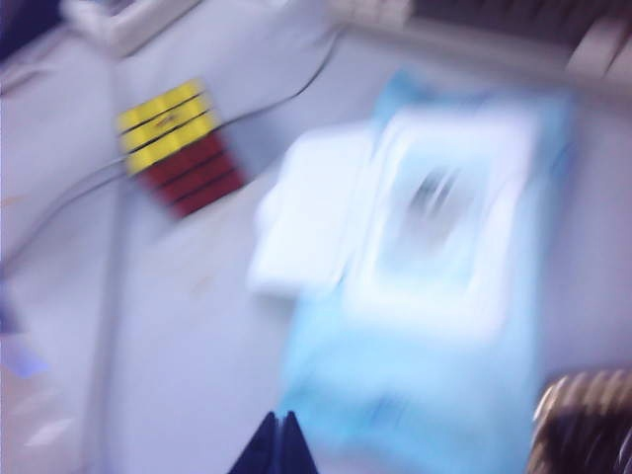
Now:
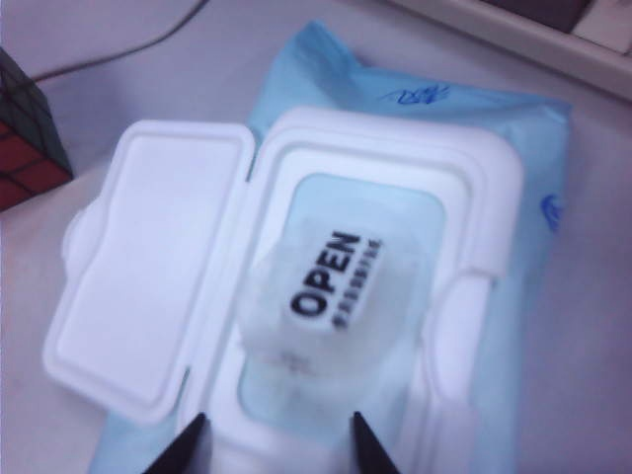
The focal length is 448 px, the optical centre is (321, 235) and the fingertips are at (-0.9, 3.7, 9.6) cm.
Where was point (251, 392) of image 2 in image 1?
[385, 262]
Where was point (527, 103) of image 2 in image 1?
[542, 100]
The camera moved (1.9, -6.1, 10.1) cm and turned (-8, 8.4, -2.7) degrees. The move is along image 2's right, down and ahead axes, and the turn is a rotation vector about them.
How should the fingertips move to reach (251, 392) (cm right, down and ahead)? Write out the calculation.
Match in image 1: (385, 262)
Lens distortion: small
Without the rotation = (385, 262) rotated by (8, -8.4, 2.7) degrees = (319, 201)
Shift in y = 201 - 392 = -191 px
Pixels from centre = 201 - 235 = -34 px
Depth = (focal length × move down - pixels from centre × move ahead) / shift = (448 × (-6.1) - (-34) × 10.1) / (-191) = (-2732.8 - (-343.4)) / (-191) = -2389.4 / (-191) = 12.5 cm
Right of the camera = (x - centre x) × depth / focal length = (251 - 321) × 12.5 / 448 = -2.0 cm
Down from the camera = (y - centre y) × depth / focal length = (392 - 235) × 12.5 / 448 = 4.4 cm
From the fingertips = (right, down, depth) - fingertips = (-2.0, 4.4, 12.5) - (-0.9, 3.7, 9.6) = (-1.1, 0.7, 2.9) cm
Is that point where the fingertips would close? no
